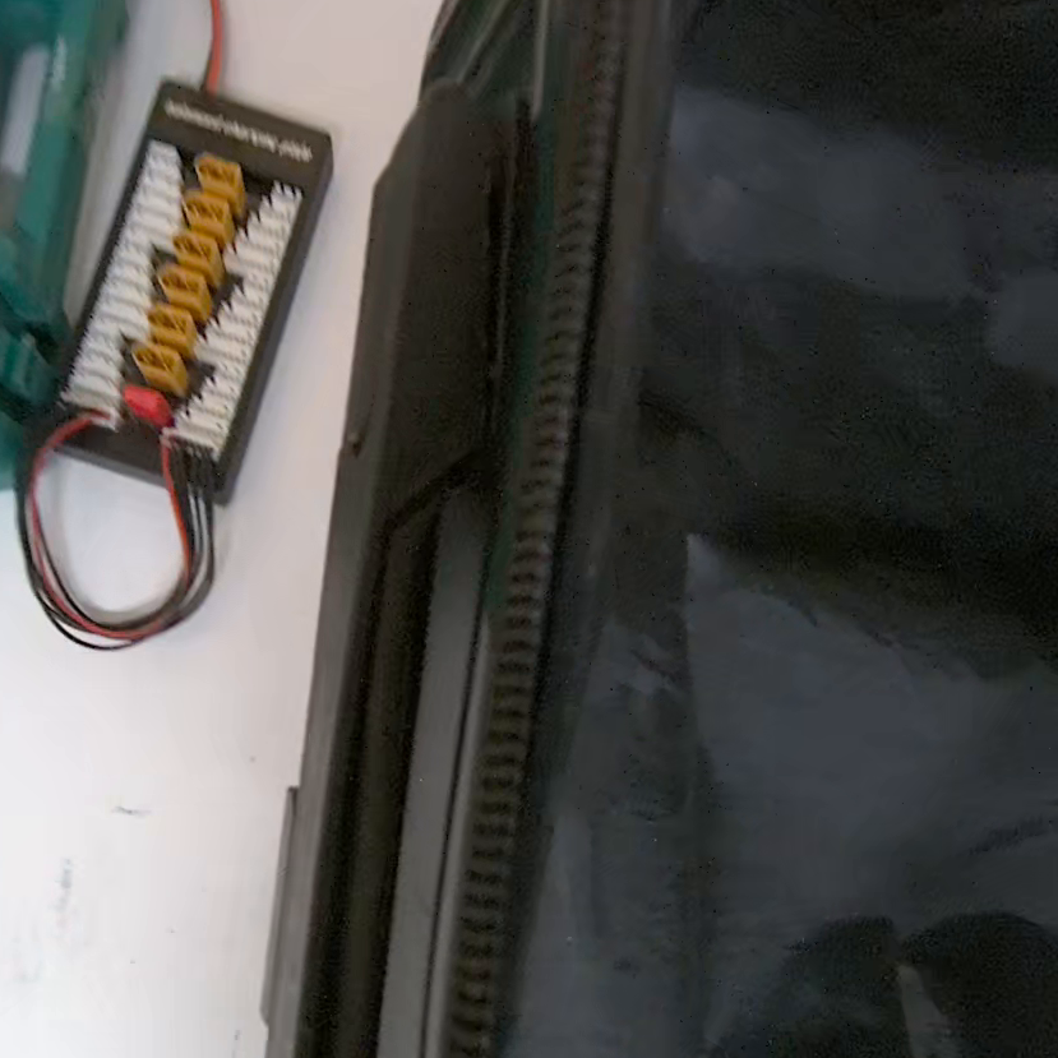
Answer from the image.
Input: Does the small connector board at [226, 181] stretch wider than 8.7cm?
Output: Nope
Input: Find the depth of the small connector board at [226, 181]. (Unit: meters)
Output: Looks like 0.31m.
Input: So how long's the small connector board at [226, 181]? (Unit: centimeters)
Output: Somewhere around 14cm.
